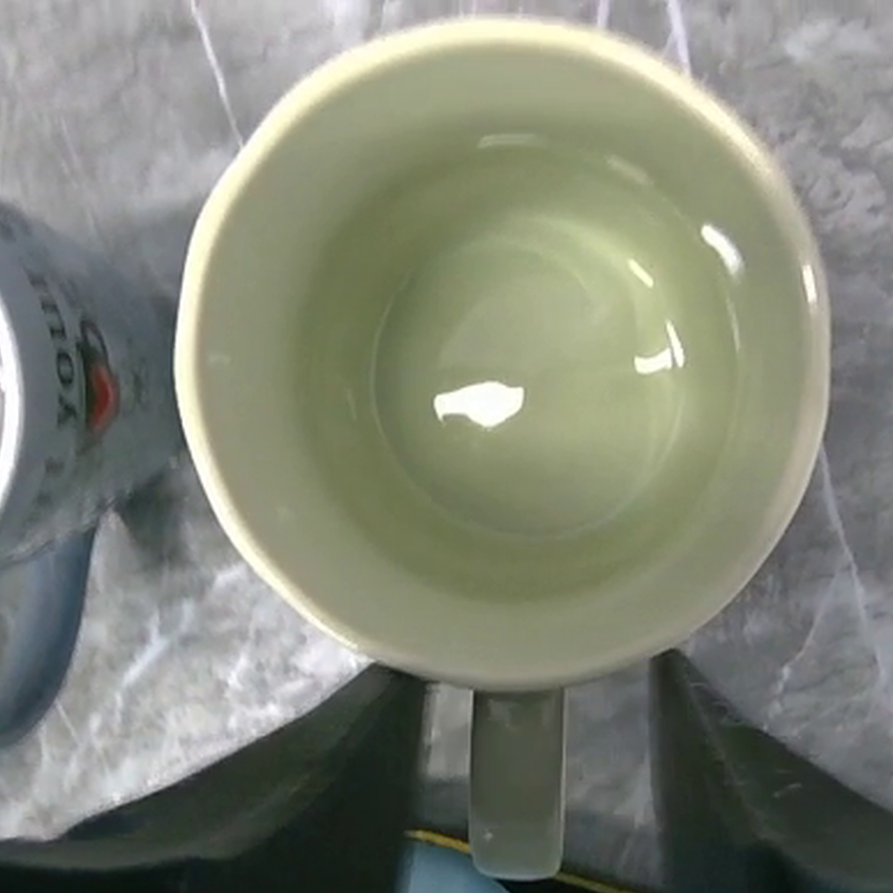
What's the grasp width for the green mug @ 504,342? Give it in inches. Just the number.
3.4

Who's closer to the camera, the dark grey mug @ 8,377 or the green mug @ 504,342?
dark grey mug

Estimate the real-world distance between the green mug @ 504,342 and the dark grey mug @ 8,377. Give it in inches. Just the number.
3.5

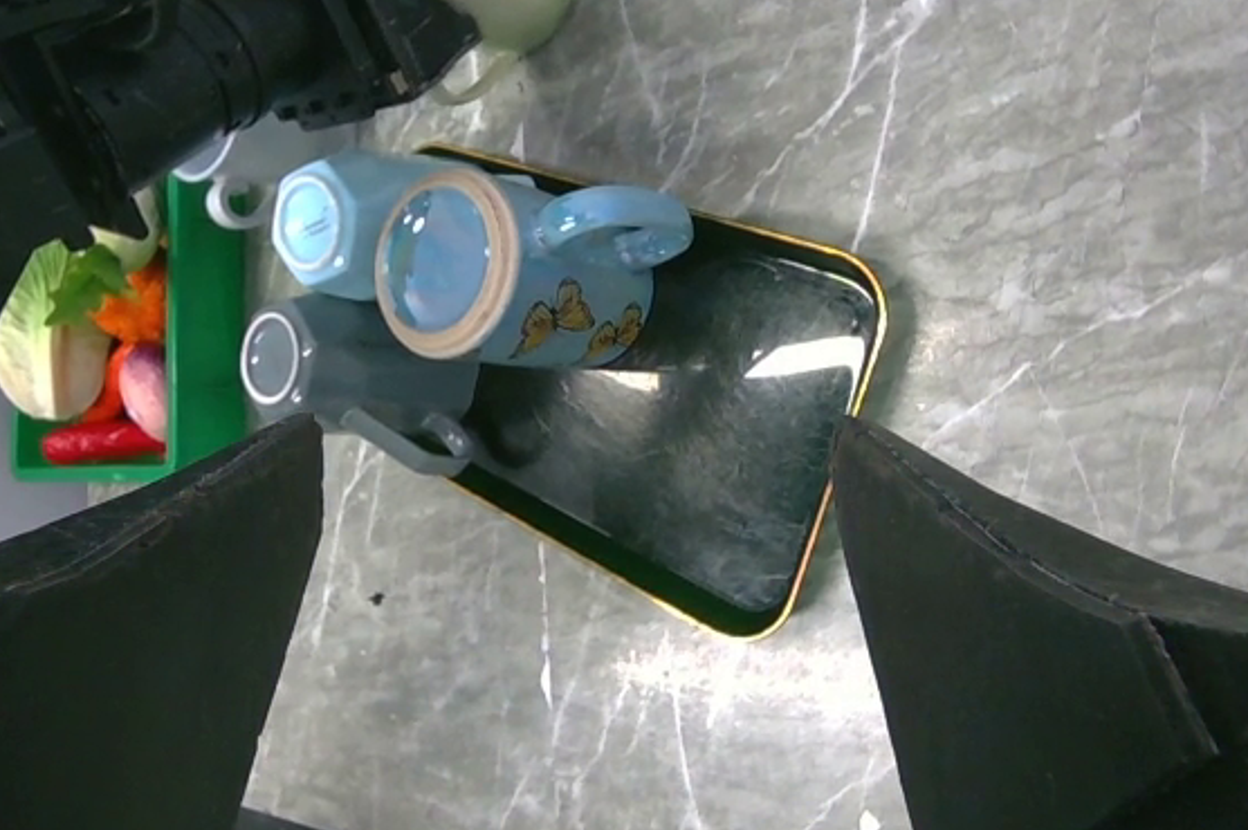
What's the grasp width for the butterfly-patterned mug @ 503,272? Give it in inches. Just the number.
3.1

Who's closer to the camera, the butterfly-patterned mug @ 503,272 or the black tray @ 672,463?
butterfly-patterned mug

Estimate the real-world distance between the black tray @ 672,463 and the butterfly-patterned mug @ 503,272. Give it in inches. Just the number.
5.6

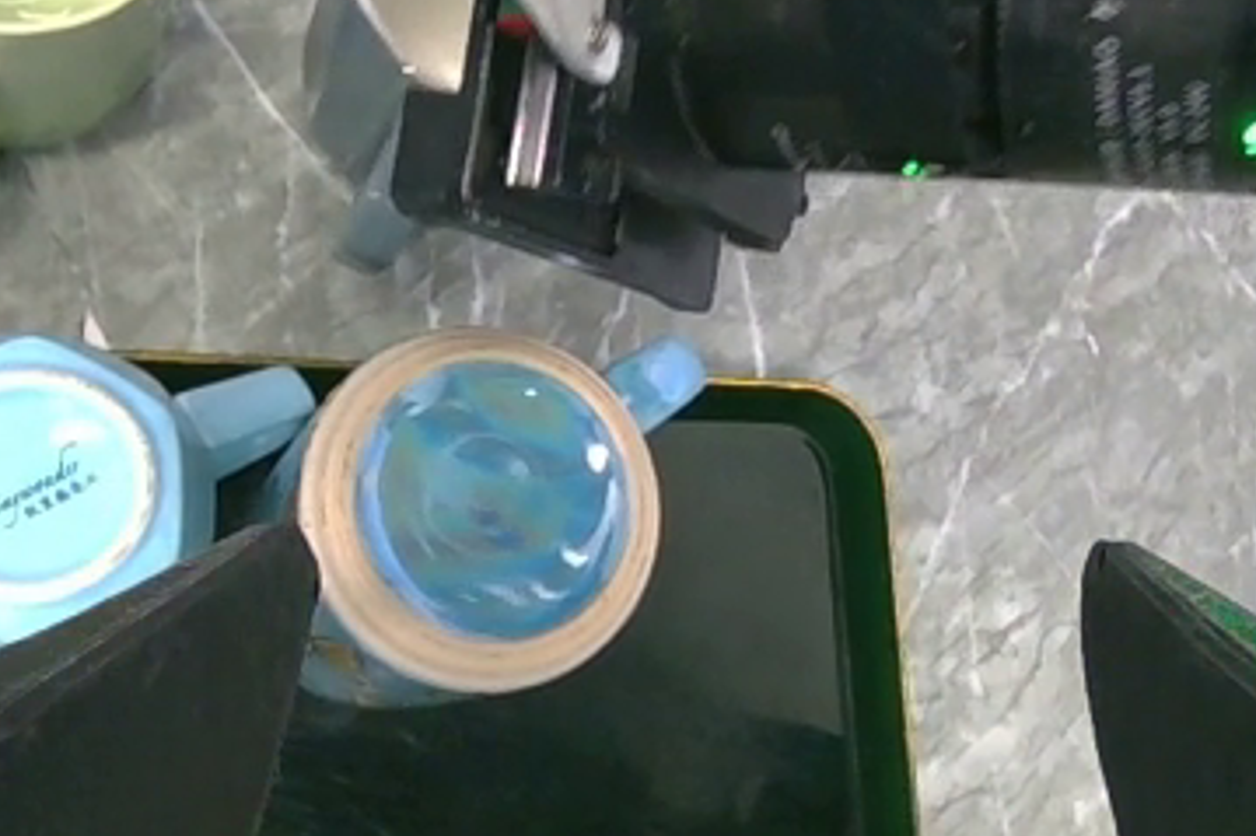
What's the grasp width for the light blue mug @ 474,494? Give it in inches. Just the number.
3.2

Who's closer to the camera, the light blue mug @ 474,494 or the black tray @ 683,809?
light blue mug

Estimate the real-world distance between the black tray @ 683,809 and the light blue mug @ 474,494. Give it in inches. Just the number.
6.7

